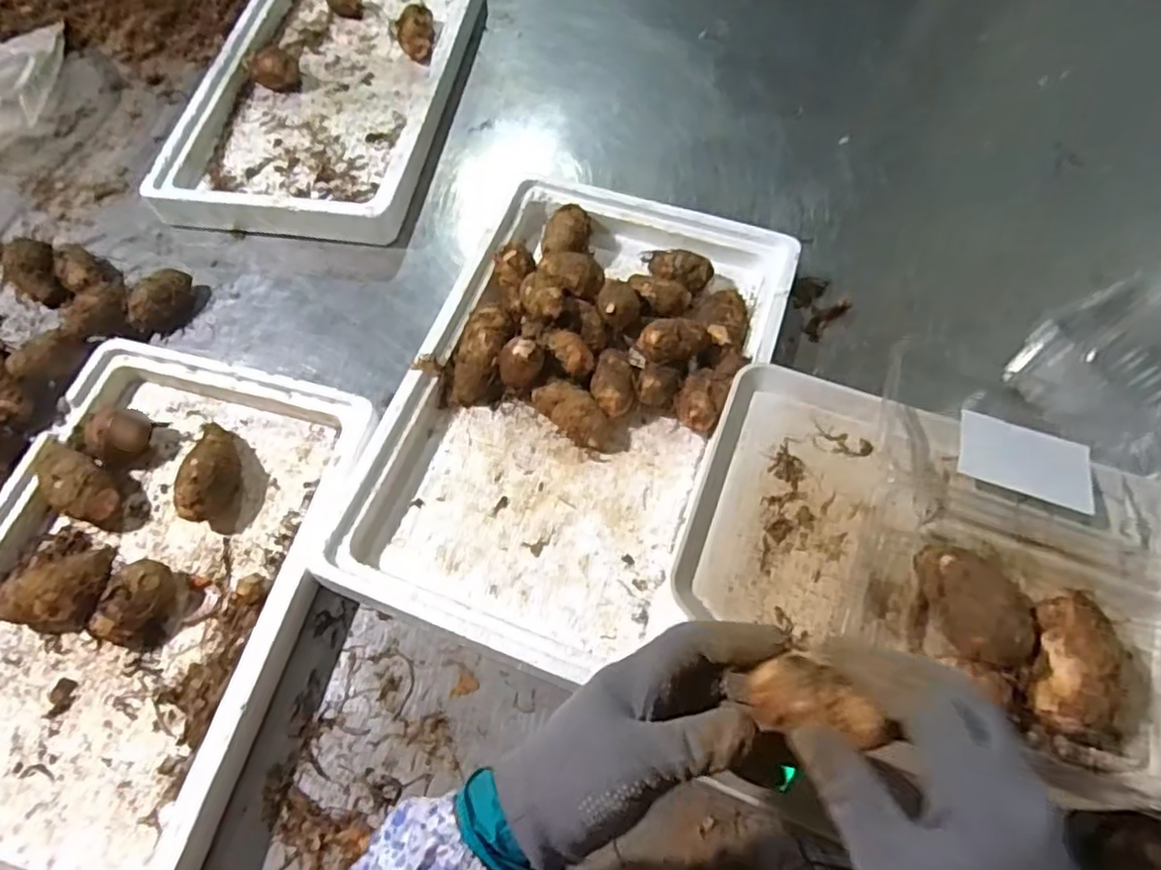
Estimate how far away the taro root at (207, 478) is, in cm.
58.0
